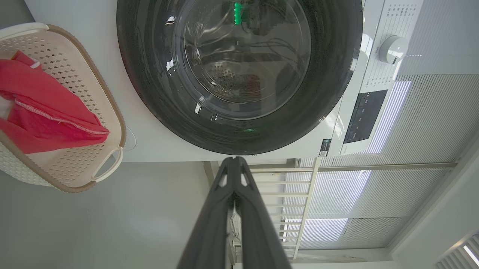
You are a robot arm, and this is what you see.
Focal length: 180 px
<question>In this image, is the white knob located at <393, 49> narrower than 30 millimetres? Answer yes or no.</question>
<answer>no</answer>
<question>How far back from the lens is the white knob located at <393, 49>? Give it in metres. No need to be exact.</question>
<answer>0.39 metres</answer>
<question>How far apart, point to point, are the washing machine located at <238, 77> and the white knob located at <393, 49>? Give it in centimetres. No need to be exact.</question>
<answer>36 centimetres</answer>
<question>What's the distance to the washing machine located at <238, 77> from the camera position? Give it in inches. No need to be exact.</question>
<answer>19 inches</answer>
